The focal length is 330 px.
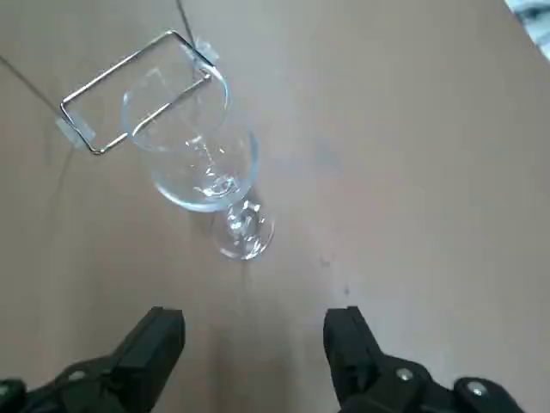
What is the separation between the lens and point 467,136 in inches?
15.14

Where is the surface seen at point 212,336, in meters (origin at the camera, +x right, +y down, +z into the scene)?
(-0.063, 0.123, 0.322)

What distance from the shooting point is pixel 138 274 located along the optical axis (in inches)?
13.95

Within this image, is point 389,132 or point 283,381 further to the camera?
point 389,132

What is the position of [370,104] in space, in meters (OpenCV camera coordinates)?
(0.117, -0.132, 0.415)

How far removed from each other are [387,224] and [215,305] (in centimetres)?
19.6

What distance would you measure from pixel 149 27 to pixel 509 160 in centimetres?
53.1

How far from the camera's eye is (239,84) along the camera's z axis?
44.7 centimetres

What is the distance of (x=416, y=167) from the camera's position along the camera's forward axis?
1.229ft

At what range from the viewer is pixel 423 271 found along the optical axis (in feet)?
1.08

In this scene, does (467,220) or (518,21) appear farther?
(518,21)

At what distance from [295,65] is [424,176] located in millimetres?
227

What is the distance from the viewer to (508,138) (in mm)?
378

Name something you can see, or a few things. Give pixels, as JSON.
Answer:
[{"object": "clear glass goblet", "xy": [203, 169]}, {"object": "wire goblet holder", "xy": [130, 91]}]

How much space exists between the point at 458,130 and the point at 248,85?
0.27m

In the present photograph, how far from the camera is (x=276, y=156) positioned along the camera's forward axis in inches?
15.64

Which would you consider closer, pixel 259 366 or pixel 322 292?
pixel 259 366

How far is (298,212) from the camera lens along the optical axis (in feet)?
1.20
